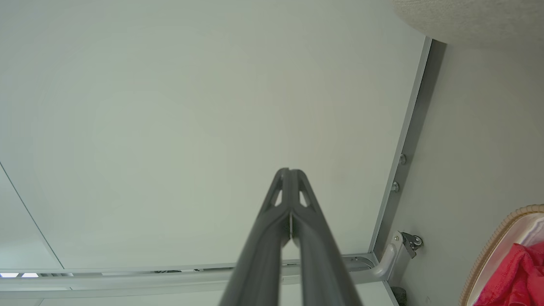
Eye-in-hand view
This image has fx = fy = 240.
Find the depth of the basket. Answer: ~333 mm
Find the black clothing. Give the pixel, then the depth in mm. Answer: The camera can't see the black clothing from here.
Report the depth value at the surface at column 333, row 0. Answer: ~535 mm
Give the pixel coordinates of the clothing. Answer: column 540, row 278
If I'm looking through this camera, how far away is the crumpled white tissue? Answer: The camera can't see the crumpled white tissue from here.
